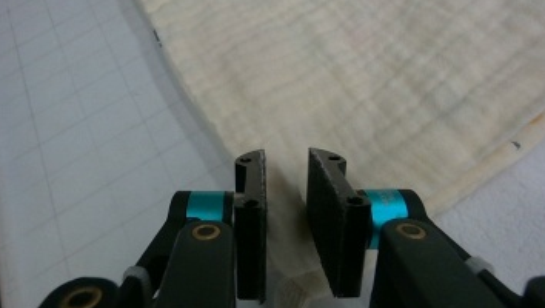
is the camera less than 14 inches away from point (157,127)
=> Yes.
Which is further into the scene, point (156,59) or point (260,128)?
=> Point (156,59).
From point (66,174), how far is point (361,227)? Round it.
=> About 5 inches.
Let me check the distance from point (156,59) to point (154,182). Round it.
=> About 3 inches.
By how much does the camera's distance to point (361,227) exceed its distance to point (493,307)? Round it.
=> About 1 inch.
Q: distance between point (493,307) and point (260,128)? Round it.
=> About 4 inches.
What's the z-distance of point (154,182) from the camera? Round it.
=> About 5 inches.
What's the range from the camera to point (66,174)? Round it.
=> About 5 inches.
